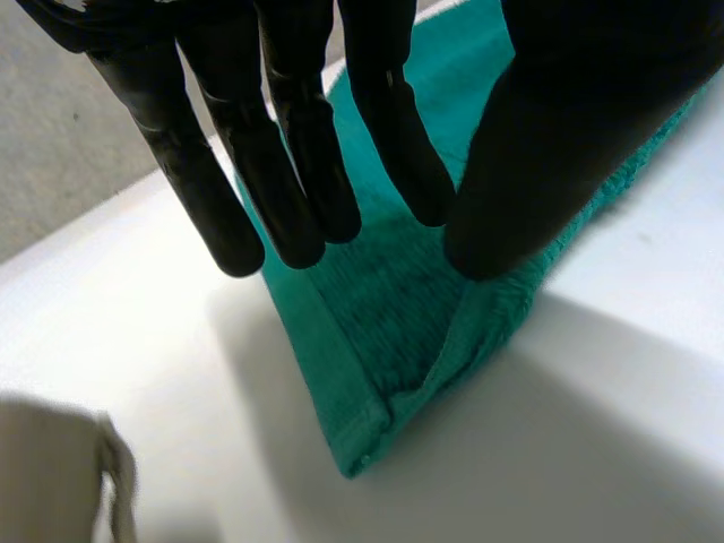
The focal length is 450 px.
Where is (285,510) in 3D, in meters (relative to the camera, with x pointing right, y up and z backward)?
(-0.020, -0.061, -0.114)

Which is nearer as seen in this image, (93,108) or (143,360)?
(143,360)

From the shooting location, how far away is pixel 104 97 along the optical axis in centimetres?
54.7

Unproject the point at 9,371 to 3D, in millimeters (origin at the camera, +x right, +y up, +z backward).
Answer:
(-204, -56, -254)

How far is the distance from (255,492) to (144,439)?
0.192 ft

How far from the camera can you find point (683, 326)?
0.109m

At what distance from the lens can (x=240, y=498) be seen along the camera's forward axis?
0.122 m

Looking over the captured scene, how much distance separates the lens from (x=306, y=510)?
0.113 metres

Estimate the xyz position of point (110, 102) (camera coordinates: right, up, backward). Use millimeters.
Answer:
(-316, 217, -551)

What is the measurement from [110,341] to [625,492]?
22.7 centimetres

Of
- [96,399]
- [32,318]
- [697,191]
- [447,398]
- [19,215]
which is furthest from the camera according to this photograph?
[19,215]

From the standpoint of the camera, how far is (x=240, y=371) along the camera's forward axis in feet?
0.533

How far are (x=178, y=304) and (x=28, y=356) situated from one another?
0.113 m

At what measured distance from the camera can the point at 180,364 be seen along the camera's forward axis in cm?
18.1

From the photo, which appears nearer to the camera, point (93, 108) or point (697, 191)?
point (697, 191)

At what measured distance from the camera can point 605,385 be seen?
0.346 ft

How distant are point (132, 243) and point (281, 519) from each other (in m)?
0.287

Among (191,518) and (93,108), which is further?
(93,108)

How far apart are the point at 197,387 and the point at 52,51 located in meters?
0.546

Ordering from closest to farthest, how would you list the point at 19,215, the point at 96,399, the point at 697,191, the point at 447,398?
the point at 447,398, the point at 697,191, the point at 96,399, the point at 19,215

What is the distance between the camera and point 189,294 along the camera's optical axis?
0.225 metres

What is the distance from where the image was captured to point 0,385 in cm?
24.6

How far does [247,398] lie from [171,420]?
32mm
